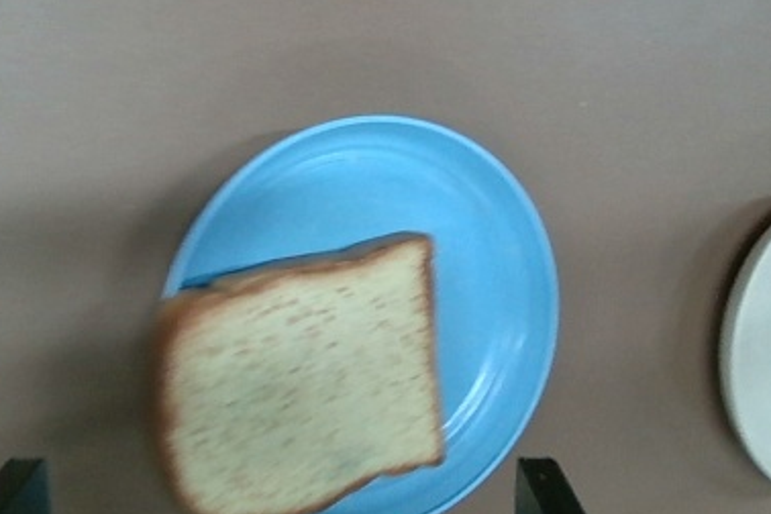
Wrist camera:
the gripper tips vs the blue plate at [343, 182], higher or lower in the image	lower
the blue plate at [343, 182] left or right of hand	right
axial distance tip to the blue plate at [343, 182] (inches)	8
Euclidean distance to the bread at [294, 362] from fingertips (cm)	17
